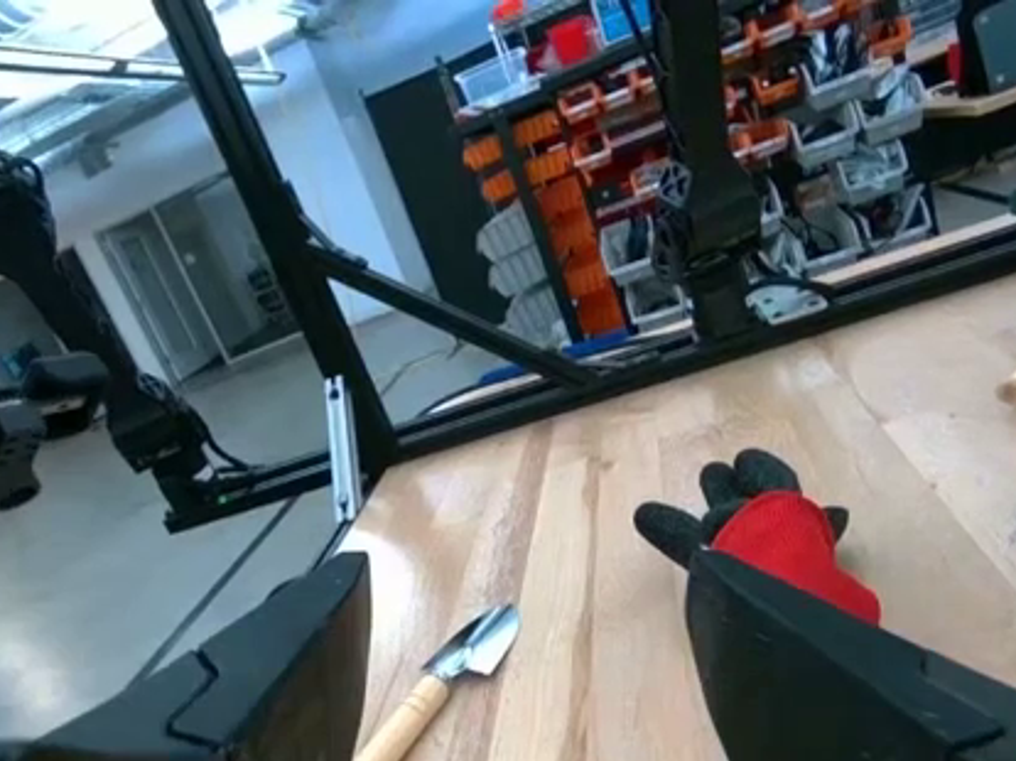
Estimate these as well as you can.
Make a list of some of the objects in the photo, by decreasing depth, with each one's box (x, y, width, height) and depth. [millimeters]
1. orange storage bin: [577, 285, 49, 51]; 2772 mm
2. orange storage bin: [464, 137, 37, 35]; 2763 mm
3. orange storage bin: [537, 177, 47, 41]; 2617 mm
4. orange storage bin: [513, 110, 49, 37]; 2546 mm
5. orange storage bin: [557, 81, 47, 42]; 2292 mm
6. clear plastic bin: [805, 206, 61, 71]; 2197 mm
7. clear plastic bin: [864, 184, 69, 69]; 2137 mm
8. clear plastic bin: [790, 103, 71, 69]; 2115 mm
9. clear plastic bin: [832, 140, 76, 66]; 2103 mm
10. clear plastic bin: [800, 64, 76, 46]; 2010 mm
11. clear plastic bin: [861, 66, 67, 79]; 2009 mm
12. orange storage bin: [869, 15, 44, 44]; 2005 mm
13. red and black glove: [633, 449, 248, 177]; 341 mm

